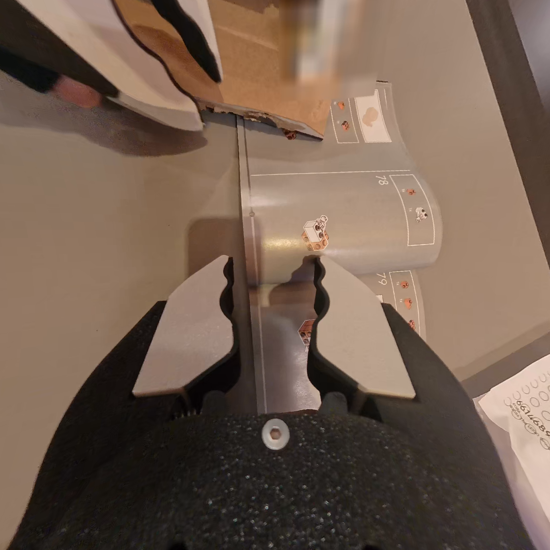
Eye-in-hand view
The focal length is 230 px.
sensor-to-point at (37, 455) distance: 13.8 cm
line length the point at (522, 496) to the booklet at pixel (342, 208): 21.7 cm
the booklet at pixel (342, 208) camera distance: 14.7 cm
nearer the camera, the point at (180, 171) or the point at (388, 440): The point at (388, 440)
